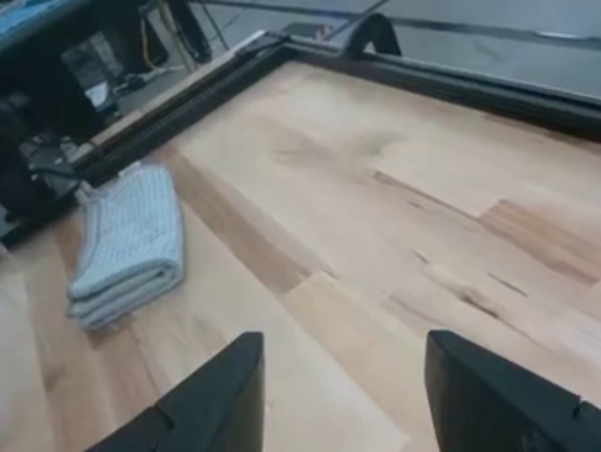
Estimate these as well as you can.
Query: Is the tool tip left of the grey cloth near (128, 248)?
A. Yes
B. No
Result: B
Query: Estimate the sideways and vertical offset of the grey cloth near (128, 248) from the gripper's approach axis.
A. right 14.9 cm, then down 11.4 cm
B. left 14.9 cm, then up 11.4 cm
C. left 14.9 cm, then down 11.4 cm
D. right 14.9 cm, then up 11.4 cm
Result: C
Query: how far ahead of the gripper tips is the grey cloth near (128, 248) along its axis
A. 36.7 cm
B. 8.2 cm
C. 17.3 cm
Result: A
